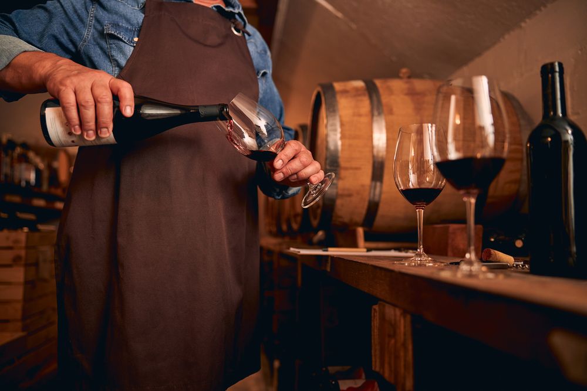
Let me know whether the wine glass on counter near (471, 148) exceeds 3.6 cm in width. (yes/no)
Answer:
Yes.
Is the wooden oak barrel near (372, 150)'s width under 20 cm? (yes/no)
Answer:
No.
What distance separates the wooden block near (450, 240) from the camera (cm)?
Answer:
94.7
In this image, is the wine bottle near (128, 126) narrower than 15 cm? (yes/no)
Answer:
Yes.
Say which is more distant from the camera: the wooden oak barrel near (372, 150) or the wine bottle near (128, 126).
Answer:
wooden oak barrel
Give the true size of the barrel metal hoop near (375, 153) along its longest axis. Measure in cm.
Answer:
34.2
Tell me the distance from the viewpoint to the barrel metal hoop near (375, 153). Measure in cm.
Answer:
118.2
